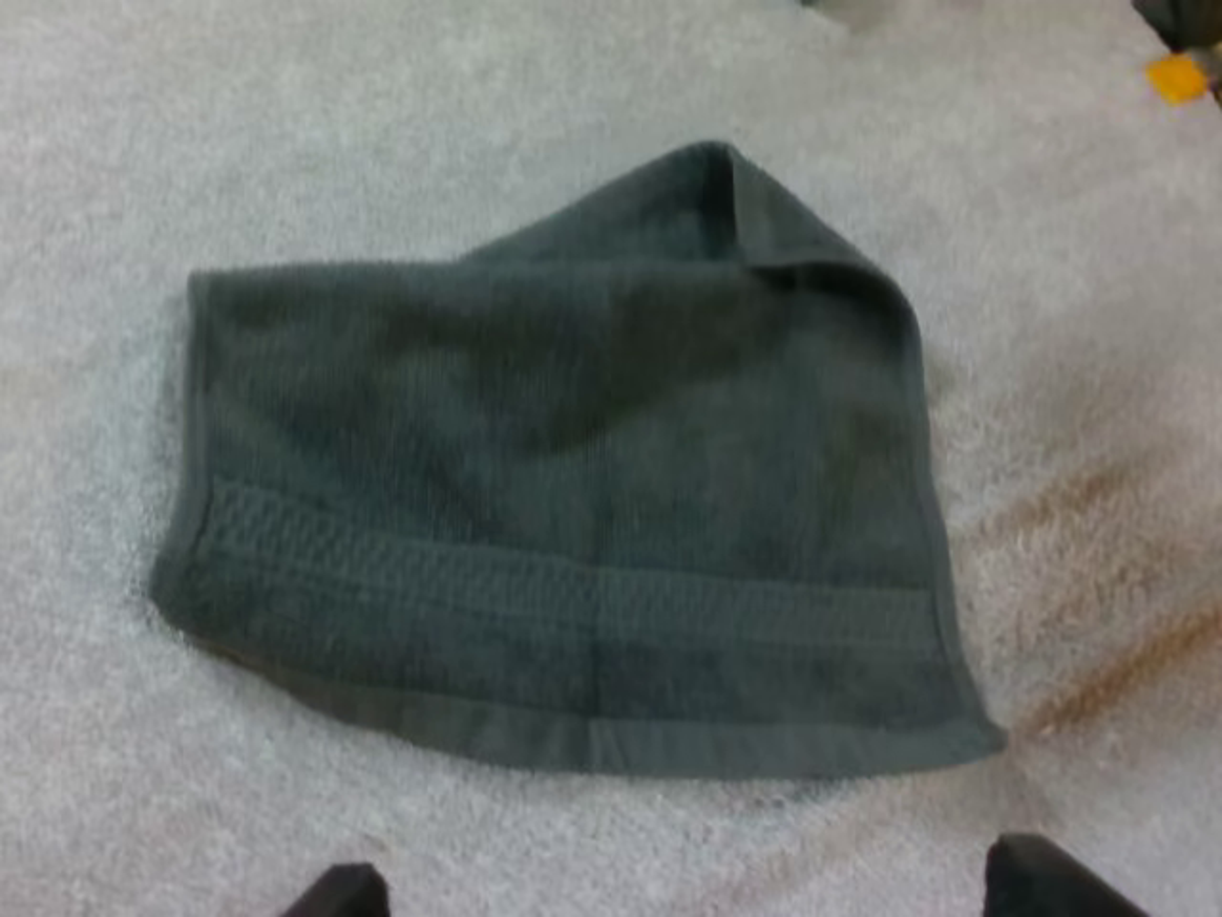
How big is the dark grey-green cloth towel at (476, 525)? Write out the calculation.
Real size ≈ 27.3 cm
Edge pixels: (154, 591), (927, 433)
Size in pixels = √((927 − 154)² + (591 − 433)²) = 789 px
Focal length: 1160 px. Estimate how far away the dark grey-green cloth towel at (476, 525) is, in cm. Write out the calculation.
Distance from the camera = focal length × real size ÷ size in pixels = 1160 × 27.3 ÷ 789 = 40.1 cm
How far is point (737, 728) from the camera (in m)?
0.375
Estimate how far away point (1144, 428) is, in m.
0.475
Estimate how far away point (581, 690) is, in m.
0.365
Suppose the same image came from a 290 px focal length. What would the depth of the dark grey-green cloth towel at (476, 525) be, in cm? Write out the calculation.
Distance from the camera = focal length × real size ÷ size in pixels = 290 × 27.3 ÷ 789 = 10.0 cm
